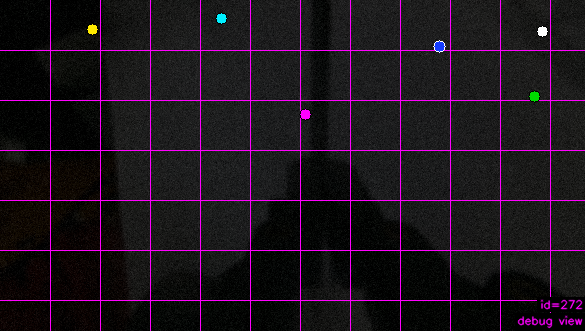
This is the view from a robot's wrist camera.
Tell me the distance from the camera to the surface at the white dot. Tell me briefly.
21.3 centimetres from the camera.

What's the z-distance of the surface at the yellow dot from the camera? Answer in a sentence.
It's roughly 139.3 centimetres from the lens.

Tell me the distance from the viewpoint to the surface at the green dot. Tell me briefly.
Estimated at 19.4 centimetres.

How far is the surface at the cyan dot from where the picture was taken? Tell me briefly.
Around 28.7 centimetres.

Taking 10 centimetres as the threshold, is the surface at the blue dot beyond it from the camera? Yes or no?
Yes.

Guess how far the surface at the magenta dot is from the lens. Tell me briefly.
Estimated at 22.2 centimetres.

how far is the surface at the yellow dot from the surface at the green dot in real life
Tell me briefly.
Just about 172.8 centimetres.

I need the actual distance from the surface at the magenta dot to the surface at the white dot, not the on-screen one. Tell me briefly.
Around 18.0 centimetres.

